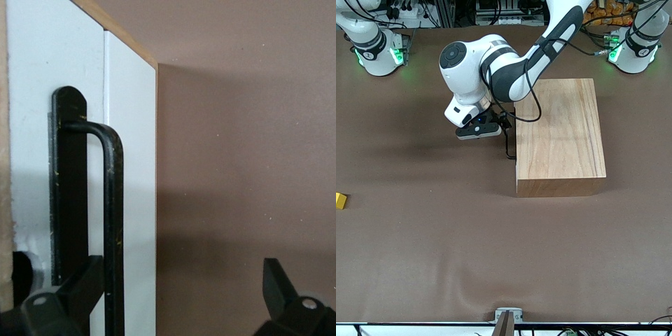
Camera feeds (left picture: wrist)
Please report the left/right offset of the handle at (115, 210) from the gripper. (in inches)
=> left 1.6 inches
